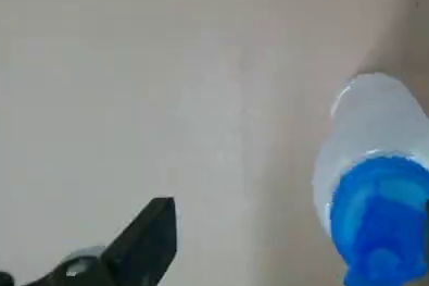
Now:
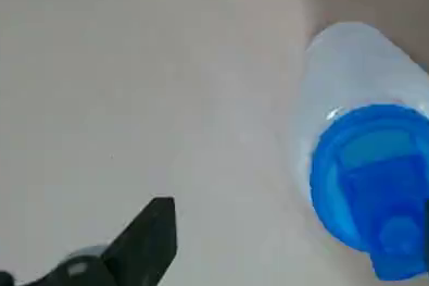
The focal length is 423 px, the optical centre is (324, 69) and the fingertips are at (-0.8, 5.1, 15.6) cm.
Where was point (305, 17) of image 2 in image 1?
[368, 53]
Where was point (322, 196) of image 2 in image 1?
[339, 214]
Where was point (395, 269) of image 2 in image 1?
out of view
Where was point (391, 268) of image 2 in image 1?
out of view
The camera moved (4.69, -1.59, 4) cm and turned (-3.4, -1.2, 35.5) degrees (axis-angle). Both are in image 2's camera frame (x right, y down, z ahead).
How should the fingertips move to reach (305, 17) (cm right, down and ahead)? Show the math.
Same point in image 1: (368, 53)
Lens distortion: small
With the camera's turn undone = (368, 53) rotated by (3.4, 1.2, -35.5) degrees = (352, 4)
Parallax in x = 352 − 305 = 47 px
Pixels from centre = 352 − 324 = 28 px
Depth = (focal length × move right − pixels from centre × move ahead) / parallax = (423 × 4.69 − 28 × 4) / 47 = (1983.87 − 112) / 47 = 1871.87 / 47 = 39.8 cm
Right of the camera = (x − centre x) × depth / focal length = (305 − 324) × 39.8 / 423 = -1.8 cm
Down from the camera = (y − centre y) × depth / focal length = (17 − 69) × 39.8 / 423 = -4.9 cm
From the fingertips = (right, down, depth) − fingertips = (-1.8, -4.9, 39.8) − (-0.8, 5.1, 15.6) = (-1.0, -10.0, 24.2) cm
Would the fingertips close on that exact spot? no
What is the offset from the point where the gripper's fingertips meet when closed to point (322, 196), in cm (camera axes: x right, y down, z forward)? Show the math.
Same point in image 1: (339, 214)
Lens distortion: small
With the camera's turn undone = (339, 214) rotated by (3.4, 1.2, -35.5) degrees = (420, 151)
Parallax in x = 420 − 322 = 98 px
Pixels from centre = 420 − 324 = 96 px
Depth = (focal length × move right − pixels from centre × move ahead) / parallax = (423 × 4.69 − 96 × 4) / 98 = (1983.87 − 384) / 98 = 1599.87 / 98 = 16.3 cm
Right of the camera = (x − centre x) × depth / focal length = (322 − 324) × 16.3 / 423 = -0.1 cm
Down from the camera = (y − centre y) × depth / focal length = (196 − 69) × 16.3 / 423 = 4.9 cm
From the fingertips = (right, down, depth) − fingertips = (-0.1, 4.9, 16.3) − (-0.8, 5.1, 15.6) = (0.7, -0.2, 0.7) cm
Would the fingertips close on that exact spot? maybe
